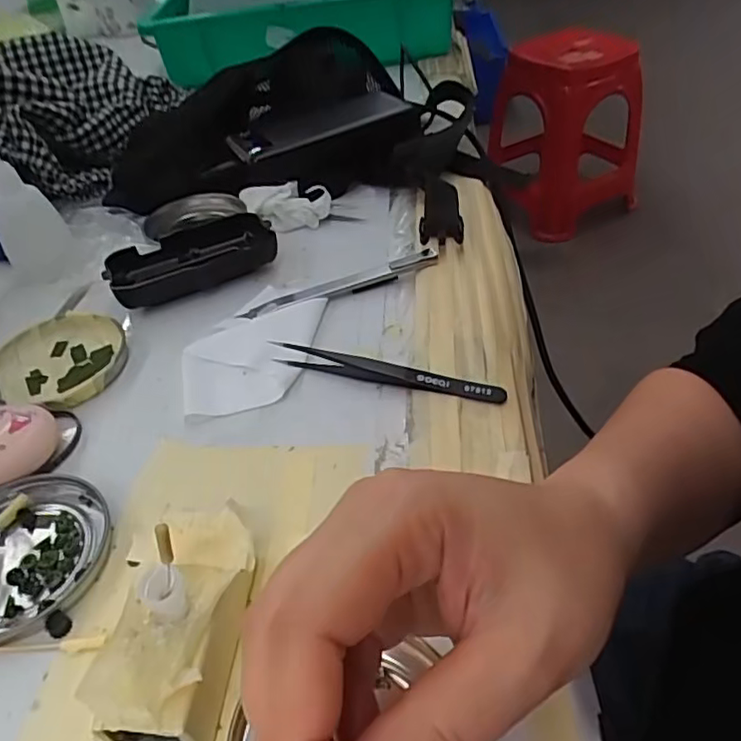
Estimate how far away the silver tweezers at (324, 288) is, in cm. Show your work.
Opposite edges: (236, 318), (437, 252)
Physical size across the view ≈ 13.6 cm
Apparent size = √((437 − 236)² + (318 − 252)²) = 212 px
Focal length ≈ 610 px
Depth = focal length × physical size ÷ apparent size = 610 × 13.6 ÷ 212 = 39.1 cm
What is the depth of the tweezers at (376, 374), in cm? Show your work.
Opposite edges: (271, 343), (505, 391)
Physical size across the view ≈ 12.9 cm
Apparent size = √((505 − 271)² + (391 − 343)²) = 239 px
Depth = focal length × physical size ÷ apparent size = 610 × 12.9 ÷ 239 = 32.9 cm
